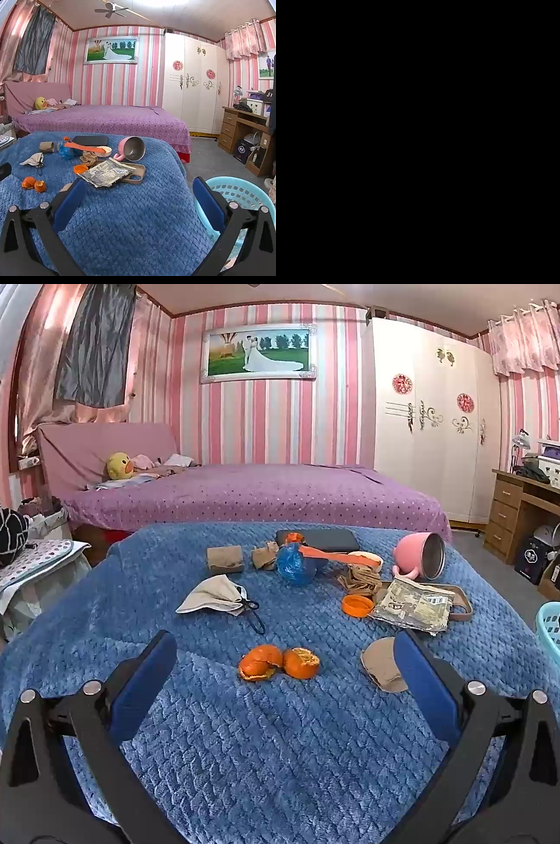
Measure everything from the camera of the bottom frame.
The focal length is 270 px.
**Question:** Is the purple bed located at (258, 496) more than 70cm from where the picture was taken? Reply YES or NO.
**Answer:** YES

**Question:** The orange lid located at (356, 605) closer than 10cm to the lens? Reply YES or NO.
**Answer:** NO

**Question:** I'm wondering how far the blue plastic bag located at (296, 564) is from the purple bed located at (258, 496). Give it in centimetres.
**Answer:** Looks like 83.4cm.

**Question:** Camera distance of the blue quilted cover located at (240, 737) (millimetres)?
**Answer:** 172mm from the camera.

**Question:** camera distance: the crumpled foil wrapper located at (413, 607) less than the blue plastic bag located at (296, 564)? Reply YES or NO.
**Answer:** YES

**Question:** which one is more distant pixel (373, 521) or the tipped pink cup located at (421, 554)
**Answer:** The more distant is pixel (373, 521).

